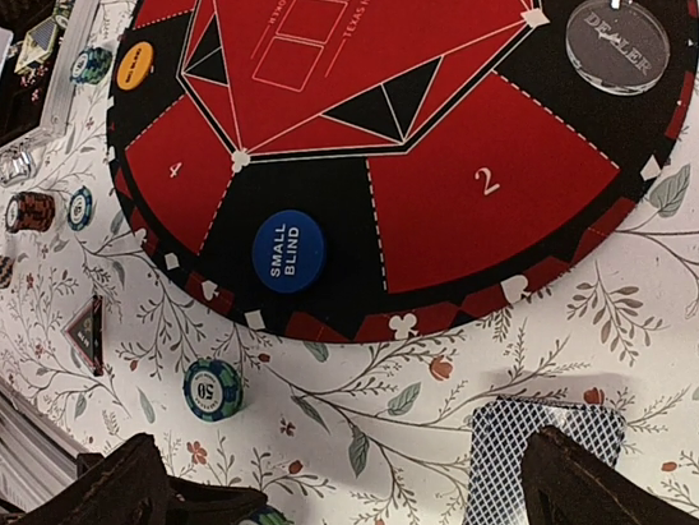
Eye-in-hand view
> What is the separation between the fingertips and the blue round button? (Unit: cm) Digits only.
16.7
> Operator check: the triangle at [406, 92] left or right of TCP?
right
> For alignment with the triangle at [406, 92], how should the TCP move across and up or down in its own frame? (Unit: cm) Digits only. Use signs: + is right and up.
(3.8, 6.1)
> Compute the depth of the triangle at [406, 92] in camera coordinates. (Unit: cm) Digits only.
23.9
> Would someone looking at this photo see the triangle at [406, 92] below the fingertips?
no
